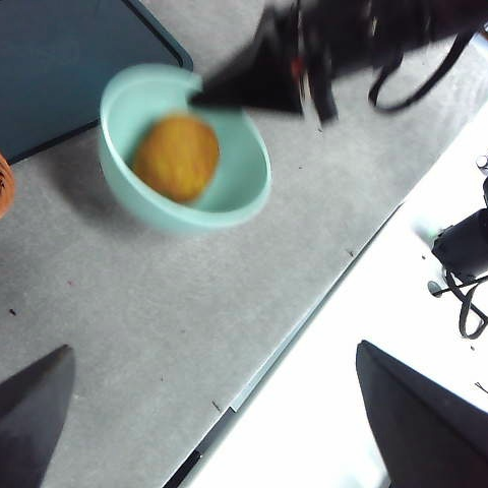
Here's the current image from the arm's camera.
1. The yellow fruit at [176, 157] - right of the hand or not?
nope
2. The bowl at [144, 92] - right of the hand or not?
nope
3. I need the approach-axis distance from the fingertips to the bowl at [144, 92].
Looks like 25.4 centimeters.
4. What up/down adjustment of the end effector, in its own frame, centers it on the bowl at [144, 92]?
Move 5.7 centimeters up.
